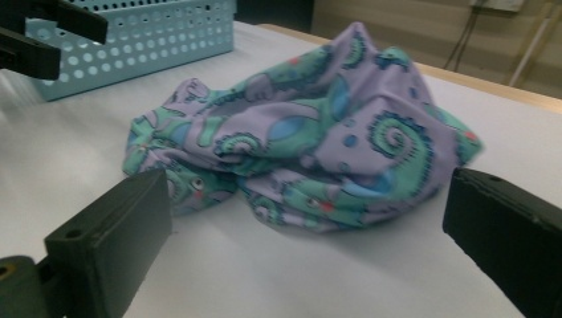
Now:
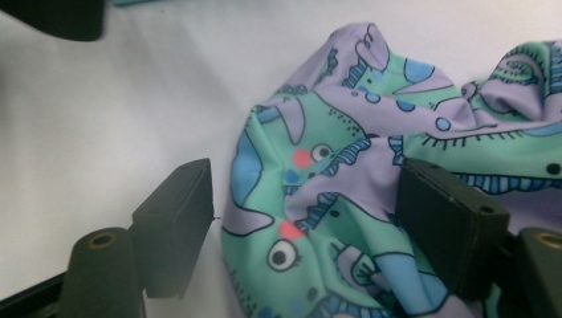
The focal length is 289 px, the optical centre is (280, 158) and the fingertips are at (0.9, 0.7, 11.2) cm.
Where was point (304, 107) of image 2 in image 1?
[156, 113]
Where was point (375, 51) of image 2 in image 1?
[199, 89]
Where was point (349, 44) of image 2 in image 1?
[183, 88]
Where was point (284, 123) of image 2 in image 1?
[147, 120]
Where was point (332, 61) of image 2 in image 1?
[174, 97]
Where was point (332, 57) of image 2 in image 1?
[174, 95]
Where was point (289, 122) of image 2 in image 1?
[149, 119]
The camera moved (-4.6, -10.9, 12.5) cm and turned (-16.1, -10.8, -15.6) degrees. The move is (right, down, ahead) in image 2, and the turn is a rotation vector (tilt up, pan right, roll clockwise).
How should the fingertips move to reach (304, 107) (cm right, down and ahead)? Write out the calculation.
In image 1: (156, 113)
Lens distortion: small
With the camera's turn undone = (156, 113) rotated by (16.1, 10.8, 15.6) degrees = (235, 3)
Shift in y = 3 - 107 = -104 px
Pixels from centre = 3 - 158 = -155 px
Depth = (focal length * move down - pixels from centre * move ahead) / shift = (289 * (-10.9) - (-155) * 12.5) / (-104) = (-3150.1 - (-1937.5)) / (-104) = -1212.6 / (-104) = 11.7 cm
Right of the camera = (x - centre x) * depth / focal length = (304 - 280) * 11.7 / 289 = 1.0 cm
Down from the camera = (y - centre y) * depth / focal length = (107 - 158) * 11.7 / 289 = -2.1 cm
Offset = (right, down, depth) - fingertips = (1.0, -2.1, 11.7) - (0.9, 0.7, 11.2) = (0.1, -2.8, 0.5) cm
Is that point where the fingertips would close? no
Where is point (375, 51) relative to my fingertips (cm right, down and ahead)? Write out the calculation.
In image 1: (199, 89)
Lens distortion: small
With the camera's turn undone = (199, 89) rotated by (16.1, 10.8, 15.6) degrees = (284, -16)
Shift in x = 284 - 375 = -91 px
Pixels from centre = 284 - 280 = 4 px
Depth = (focal length * move right - pixels from centre * move ahead) / shift = (289 * (-4.6) - 4 * 12.5) / (-91) = (-1329.4 - 50) / (-91) = -1379.4 / (-91) = 15.2 cm
Right of the camera = (x - centre x) * depth / focal length = (375 - 280) * 15.2 / 289 = 5.0 cm
Down from the camera = (y - centre y) * depth / focal length = (51 - 158) * 15.2 / 289 = -5.6 cm
Offset = (right, down, depth) - fingertips = (5.0, -5.6, 15.2) - (0.9, 0.7, 11.2) = (4.1, -6.3, 4.0) cm
Is that point where the fingertips would close? no
